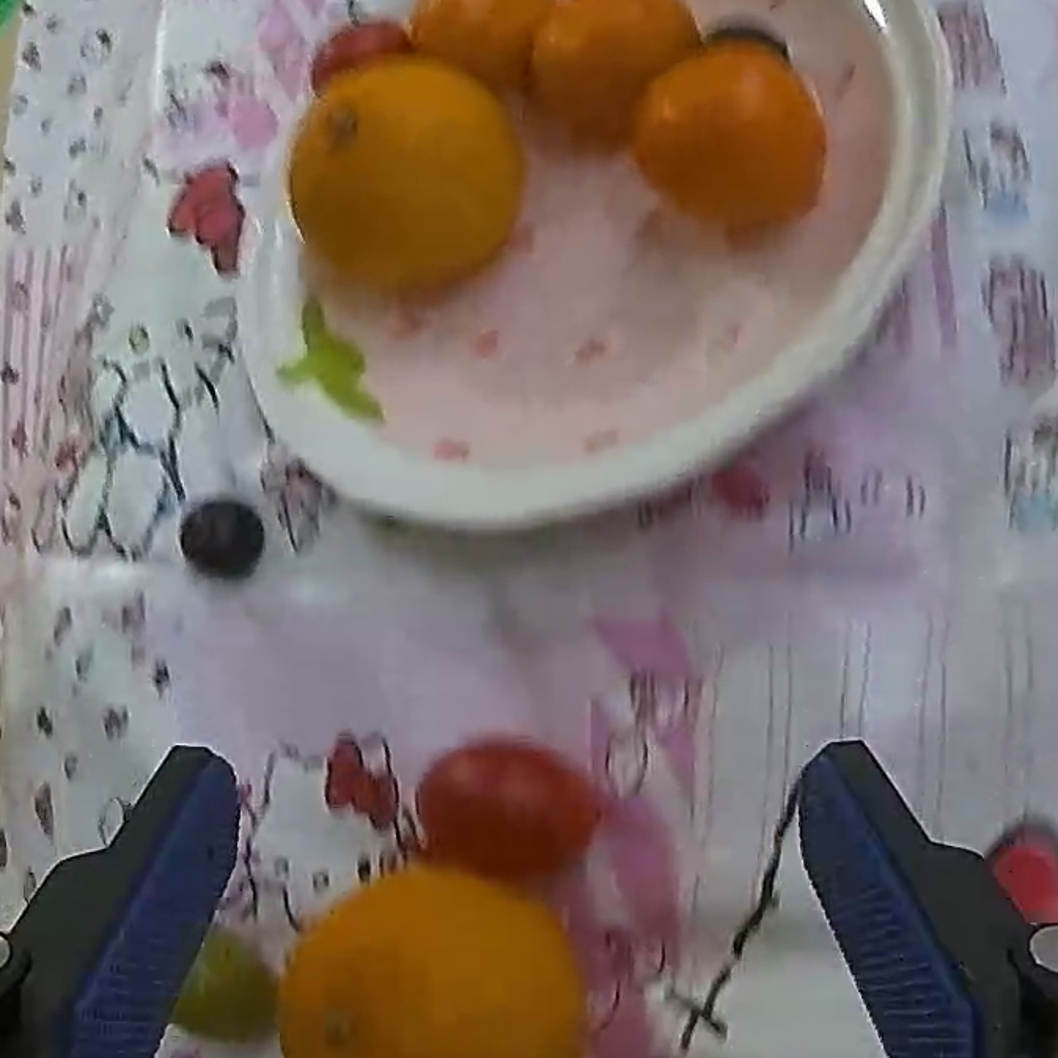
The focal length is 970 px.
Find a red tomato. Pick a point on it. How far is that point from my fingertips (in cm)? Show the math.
Where the fingertips would meet: at (527, 779), depth ≈ 12.9 cm
Red tomato: at (511, 810), depth ≈ 18.8 cm
Forward = object depth - fingertip depth = 18.8 - 12.9 = 5.9 cm
Right of the fingertips ≈ -0.3 cm
Down from the fingertips ≈ 2.3 cm
Straight-line distance = √(forward² + right² + down²) = √(5.9² + (-0.3)² + 2.3²) = 6.3 cm
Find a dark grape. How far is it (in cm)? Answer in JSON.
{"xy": [224, 538], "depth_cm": 25.5}
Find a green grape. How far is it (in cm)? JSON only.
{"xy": [228, 991], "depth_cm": 20.3}
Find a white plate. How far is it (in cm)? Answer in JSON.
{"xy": [558, 495], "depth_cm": 19.7}
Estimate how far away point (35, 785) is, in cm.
26.6
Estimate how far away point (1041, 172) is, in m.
0.18
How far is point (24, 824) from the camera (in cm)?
26.4
